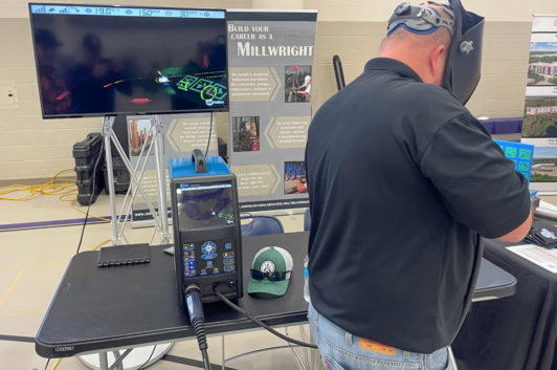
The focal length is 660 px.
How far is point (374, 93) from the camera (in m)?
1.894
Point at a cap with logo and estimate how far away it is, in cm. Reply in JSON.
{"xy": [270, 271], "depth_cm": 246.2}
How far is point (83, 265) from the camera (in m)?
2.648
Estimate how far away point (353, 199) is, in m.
1.907
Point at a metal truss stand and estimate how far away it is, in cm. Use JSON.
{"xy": [137, 180], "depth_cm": 321.9}
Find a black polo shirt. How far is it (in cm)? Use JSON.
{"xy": [402, 207], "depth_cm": 186.0}
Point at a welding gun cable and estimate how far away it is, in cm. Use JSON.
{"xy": [261, 322], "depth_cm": 225.3}
